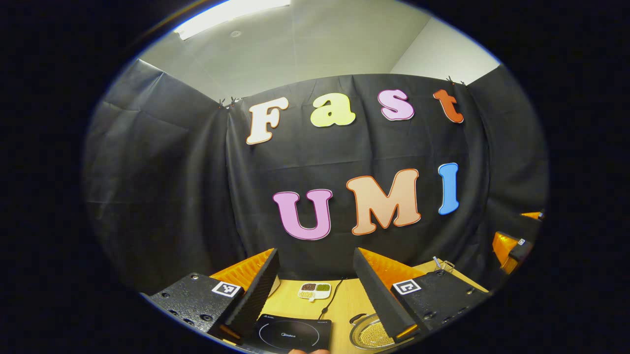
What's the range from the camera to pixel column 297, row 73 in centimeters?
160.6
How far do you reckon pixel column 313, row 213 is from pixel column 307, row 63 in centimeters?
197.7
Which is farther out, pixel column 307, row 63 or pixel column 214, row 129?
pixel column 307, row 63
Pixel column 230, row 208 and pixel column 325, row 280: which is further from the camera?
pixel column 230, row 208
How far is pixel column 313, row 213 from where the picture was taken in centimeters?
76.3
